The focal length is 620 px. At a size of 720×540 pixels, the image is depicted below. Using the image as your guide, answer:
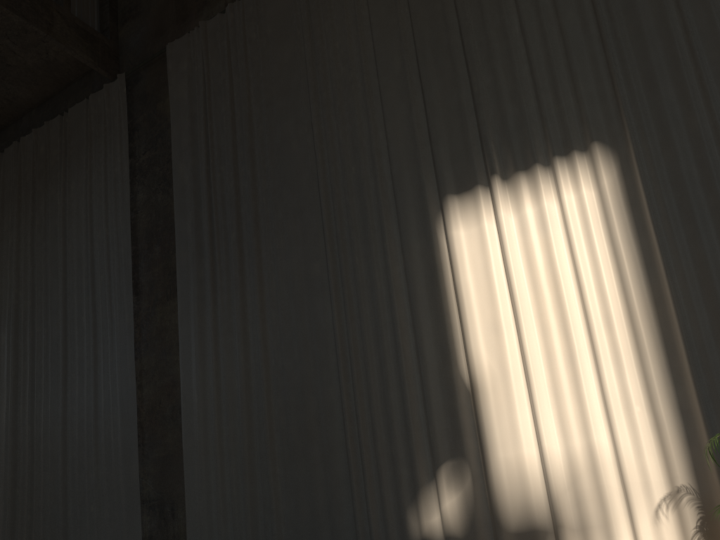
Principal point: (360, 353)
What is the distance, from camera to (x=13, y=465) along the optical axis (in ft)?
33.3

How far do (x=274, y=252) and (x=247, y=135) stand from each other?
1837mm

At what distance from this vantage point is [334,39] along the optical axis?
26.5 ft

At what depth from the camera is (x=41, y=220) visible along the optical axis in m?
10.9

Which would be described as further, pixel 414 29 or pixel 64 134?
pixel 64 134

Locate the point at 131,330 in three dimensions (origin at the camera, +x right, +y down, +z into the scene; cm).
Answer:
(-342, -35, 927)

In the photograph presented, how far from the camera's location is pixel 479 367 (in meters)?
6.37

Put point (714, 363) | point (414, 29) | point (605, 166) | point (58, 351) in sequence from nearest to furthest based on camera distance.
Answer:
point (714, 363), point (605, 166), point (414, 29), point (58, 351)

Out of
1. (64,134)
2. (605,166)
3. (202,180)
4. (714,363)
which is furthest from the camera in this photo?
(64,134)

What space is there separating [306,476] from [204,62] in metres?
6.35

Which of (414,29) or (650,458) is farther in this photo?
(414,29)

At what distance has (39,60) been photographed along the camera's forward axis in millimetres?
10737

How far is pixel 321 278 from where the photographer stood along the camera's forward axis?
7598 mm

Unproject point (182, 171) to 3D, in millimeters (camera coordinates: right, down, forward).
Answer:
(-2645, -2706, 9206)

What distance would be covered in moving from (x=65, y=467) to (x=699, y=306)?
8799mm

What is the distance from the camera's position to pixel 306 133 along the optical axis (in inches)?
317

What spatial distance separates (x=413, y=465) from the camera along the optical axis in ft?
21.5

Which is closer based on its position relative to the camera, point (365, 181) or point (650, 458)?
point (650, 458)

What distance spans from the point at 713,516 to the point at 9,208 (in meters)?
12.1

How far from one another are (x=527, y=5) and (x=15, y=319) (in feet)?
30.7

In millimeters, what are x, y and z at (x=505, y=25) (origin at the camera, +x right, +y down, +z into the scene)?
(1602, -3618, 6818)

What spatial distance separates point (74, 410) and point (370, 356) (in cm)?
532

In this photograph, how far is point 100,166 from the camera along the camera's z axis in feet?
33.6
